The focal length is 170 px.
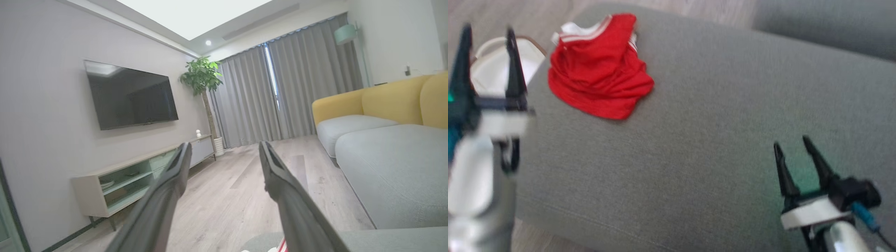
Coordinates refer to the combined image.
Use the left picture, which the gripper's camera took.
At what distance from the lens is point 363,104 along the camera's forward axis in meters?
2.211

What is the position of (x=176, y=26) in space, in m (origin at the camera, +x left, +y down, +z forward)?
(0.756, -1.715, 2.685)

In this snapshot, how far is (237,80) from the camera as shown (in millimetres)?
3885

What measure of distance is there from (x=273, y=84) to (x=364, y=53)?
155.9 centimetres

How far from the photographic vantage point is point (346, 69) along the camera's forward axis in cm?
306.4

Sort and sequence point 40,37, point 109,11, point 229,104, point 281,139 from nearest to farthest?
point 40,37 → point 109,11 → point 281,139 → point 229,104

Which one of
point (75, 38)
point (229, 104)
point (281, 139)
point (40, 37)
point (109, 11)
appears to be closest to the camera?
point (40, 37)

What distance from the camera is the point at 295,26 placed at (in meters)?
3.243

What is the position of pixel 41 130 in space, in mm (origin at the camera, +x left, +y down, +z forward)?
(1515, -28, 1346)

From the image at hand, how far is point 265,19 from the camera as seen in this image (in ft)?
10.488

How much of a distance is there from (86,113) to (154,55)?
1.487 meters

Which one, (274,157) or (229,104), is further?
(229,104)

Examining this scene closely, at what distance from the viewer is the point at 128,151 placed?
201.4cm

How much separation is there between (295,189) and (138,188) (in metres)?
2.102

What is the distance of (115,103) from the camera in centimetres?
187.9

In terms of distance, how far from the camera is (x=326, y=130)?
6.009 ft

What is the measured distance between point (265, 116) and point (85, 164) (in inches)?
125.32

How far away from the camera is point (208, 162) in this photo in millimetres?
3083

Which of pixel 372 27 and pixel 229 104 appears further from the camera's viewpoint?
pixel 229 104

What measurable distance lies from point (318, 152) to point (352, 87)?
5.903ft

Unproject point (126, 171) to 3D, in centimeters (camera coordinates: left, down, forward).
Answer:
(107.8, 41.2, 187.1)

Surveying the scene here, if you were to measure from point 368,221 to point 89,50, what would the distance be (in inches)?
109.13

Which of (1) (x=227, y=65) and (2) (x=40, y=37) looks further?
(1) (x=227, y=65)
